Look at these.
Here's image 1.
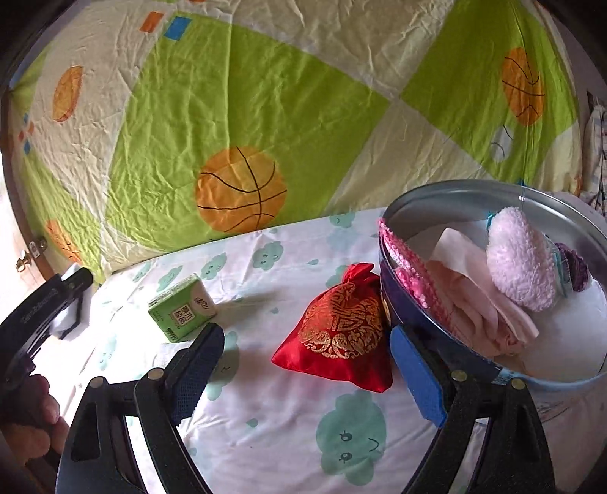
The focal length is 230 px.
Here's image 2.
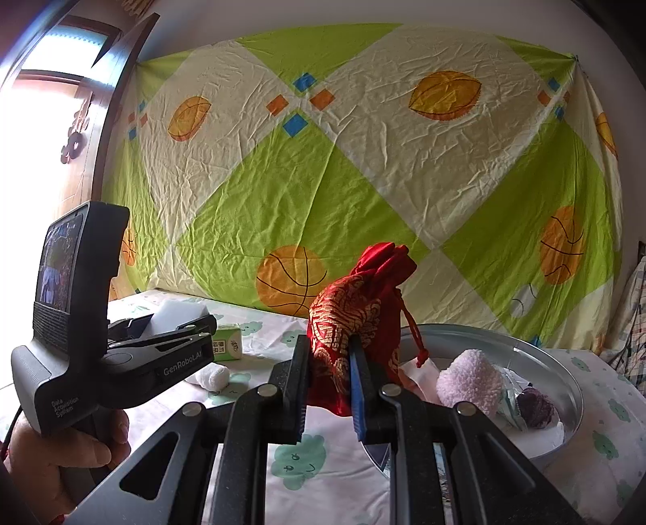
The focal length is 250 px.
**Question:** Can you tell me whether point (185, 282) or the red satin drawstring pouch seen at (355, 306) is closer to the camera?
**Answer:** red satin drawstring pouch seen at (355, 306)

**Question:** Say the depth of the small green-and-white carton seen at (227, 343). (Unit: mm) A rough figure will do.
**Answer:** 318

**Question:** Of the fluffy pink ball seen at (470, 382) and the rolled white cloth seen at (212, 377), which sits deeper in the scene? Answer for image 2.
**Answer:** rolled white cloth

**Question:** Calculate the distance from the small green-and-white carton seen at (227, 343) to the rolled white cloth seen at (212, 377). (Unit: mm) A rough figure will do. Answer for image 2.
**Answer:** 75

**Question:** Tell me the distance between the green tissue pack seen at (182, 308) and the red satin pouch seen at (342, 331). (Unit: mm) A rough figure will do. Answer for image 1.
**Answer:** 166

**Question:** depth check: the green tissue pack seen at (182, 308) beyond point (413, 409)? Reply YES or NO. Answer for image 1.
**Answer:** YES

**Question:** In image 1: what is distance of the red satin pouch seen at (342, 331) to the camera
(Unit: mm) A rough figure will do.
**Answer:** 146

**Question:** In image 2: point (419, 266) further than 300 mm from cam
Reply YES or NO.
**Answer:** YES

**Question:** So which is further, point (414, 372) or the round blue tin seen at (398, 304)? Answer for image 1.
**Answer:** round blue tin seen at (398, 304)

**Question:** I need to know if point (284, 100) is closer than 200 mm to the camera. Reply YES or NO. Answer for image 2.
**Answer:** NO

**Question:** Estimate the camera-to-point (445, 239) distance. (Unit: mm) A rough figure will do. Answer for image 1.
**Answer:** 142

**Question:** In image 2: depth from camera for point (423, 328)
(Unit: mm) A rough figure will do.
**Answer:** 334

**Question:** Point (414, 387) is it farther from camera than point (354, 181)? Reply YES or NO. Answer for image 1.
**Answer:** NO

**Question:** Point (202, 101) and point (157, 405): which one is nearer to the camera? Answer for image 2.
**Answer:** point (157, 405)

